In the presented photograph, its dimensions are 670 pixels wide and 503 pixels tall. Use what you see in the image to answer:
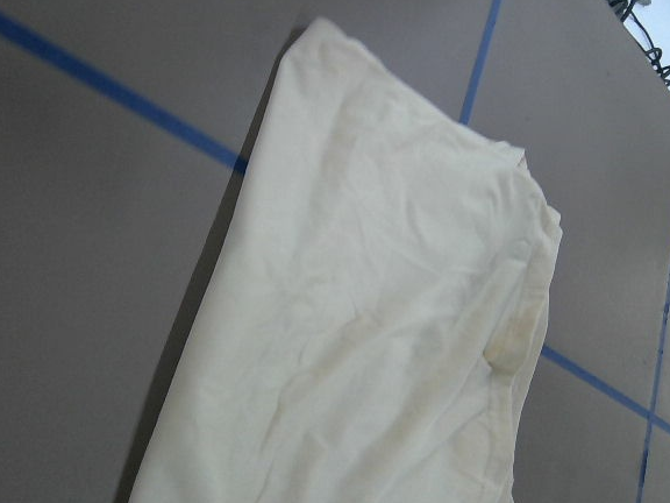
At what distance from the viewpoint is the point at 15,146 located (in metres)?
0.236

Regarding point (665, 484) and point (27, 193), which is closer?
point (27, 193)

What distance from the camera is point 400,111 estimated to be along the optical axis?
0.364 m

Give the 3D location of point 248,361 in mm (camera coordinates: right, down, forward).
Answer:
(-46, 58, 286)

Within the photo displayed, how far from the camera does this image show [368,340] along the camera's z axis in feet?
1.096

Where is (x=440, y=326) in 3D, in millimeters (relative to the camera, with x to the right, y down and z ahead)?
(73, 52, 371)

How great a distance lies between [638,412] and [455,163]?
38.1 centimetres

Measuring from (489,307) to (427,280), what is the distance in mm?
72

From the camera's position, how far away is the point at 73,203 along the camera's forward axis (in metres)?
0.249

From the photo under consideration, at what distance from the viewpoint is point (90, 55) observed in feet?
0.843

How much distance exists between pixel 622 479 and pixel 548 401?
0.533 ft

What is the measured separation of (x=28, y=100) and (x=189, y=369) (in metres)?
0.142

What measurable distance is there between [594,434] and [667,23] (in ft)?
2.530

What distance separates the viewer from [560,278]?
0.494m

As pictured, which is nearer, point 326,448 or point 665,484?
point 326,448

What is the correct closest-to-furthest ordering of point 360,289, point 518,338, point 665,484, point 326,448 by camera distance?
point 326,448 < point 360,289 < point 518,338 < point 665,484

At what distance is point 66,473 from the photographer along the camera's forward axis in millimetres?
240

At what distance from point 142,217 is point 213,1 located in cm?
12.7

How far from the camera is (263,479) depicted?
29.1 centimetres

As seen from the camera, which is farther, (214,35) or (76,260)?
(214,35)

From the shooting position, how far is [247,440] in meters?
0.285

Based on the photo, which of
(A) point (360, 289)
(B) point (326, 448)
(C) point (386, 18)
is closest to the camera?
(B) point (326, 448)

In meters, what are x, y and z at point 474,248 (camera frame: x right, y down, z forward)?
(0.101, -0.002, 0.393)
